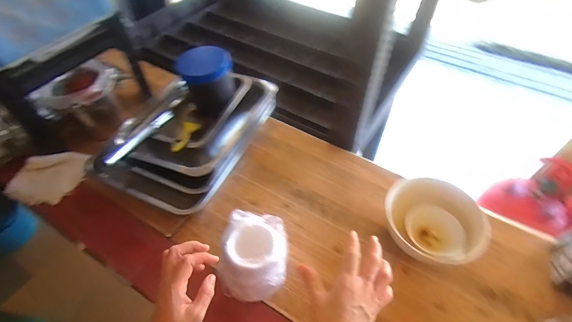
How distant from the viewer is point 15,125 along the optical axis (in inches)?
31.35

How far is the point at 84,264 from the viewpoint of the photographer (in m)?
1.359

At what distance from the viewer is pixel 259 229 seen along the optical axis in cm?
53.8

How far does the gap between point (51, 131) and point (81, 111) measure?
0.171 meters

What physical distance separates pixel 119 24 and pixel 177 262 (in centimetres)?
57.8

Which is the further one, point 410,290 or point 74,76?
point 74,76

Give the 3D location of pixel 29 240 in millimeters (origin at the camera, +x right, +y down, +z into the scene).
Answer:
(-1103, 344, 1354)

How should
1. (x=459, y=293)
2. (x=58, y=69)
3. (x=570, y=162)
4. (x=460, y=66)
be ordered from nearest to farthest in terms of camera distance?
1. (x=459, y=293)
2. (x=58, y=69)
3. (x=570, y=162)
4. (x=460, y=66)

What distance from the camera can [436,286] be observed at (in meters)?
0.571

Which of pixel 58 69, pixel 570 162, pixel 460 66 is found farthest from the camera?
pixel 460 66

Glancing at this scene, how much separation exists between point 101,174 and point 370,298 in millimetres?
627

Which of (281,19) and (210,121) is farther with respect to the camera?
(281,19)

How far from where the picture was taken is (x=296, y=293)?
0.561m

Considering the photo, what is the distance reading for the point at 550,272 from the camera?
22.85 inches

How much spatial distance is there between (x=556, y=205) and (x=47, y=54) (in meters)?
1.517

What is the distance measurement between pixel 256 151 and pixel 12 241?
1270 millimetres

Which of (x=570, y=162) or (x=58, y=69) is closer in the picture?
(x=58, y=69)

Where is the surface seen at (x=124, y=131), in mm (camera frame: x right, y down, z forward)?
(-362, -65, 704)

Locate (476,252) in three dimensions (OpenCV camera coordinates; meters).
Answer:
(0.326, 0.157, 0.539)

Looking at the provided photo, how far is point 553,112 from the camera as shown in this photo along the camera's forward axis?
2.178 m

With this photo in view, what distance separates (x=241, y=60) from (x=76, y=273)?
1.144 m

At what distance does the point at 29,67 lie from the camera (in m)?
0.630

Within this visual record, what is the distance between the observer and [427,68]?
2.553 m
